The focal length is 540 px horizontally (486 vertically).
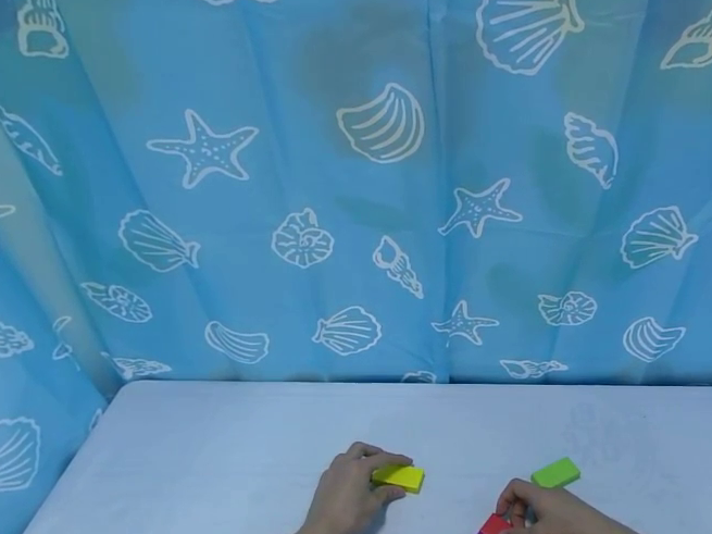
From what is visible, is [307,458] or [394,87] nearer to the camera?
[394,87]

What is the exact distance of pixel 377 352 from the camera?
802mm

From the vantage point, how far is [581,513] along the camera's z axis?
523mm

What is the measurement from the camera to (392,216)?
643 mm

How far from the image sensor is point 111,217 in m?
0.68

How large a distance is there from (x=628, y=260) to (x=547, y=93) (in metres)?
0.26

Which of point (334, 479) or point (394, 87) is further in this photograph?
point (334, 479)

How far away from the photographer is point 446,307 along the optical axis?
0.71 meters

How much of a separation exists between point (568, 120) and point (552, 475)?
0.48m

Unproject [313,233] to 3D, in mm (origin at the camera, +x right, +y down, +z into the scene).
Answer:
(-49, -45, 678)

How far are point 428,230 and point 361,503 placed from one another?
347 mm

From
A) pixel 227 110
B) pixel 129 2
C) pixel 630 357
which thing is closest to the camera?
pixel 129 2

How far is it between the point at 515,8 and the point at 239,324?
0.55 m

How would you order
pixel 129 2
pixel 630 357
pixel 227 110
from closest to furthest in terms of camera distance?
pixel 129 2 → pixel 227 110 → pixel 630 357

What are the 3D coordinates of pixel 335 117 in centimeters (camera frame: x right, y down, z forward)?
(-1.9, -17.0, 56.9)

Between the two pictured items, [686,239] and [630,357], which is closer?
[686,239]

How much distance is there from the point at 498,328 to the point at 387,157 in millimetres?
323

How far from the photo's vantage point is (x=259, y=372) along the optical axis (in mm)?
849

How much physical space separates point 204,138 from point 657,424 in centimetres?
69.9

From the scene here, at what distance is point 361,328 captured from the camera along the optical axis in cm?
77.1

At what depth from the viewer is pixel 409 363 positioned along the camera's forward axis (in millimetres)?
802

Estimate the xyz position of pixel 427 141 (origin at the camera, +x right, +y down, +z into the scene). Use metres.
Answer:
(0.075, -0.144, 0.559)

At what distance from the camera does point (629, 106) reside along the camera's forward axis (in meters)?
0.50
